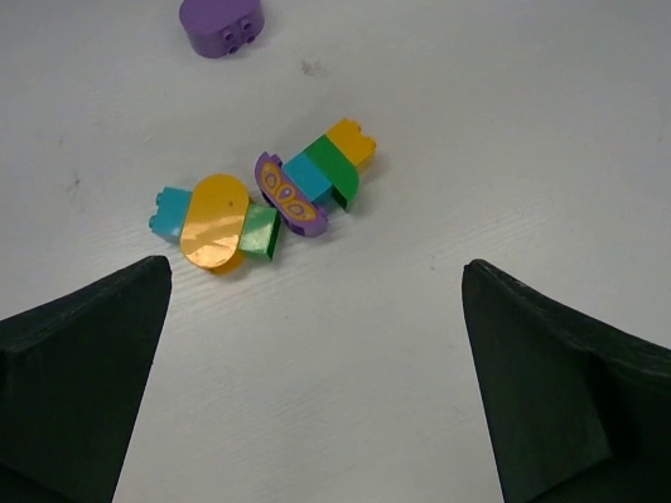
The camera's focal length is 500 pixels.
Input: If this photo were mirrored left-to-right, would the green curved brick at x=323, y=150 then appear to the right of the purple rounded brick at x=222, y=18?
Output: no
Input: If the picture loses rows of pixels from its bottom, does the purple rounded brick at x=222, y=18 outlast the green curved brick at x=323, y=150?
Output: yes
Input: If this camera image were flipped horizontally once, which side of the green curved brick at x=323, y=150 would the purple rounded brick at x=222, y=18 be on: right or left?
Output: right
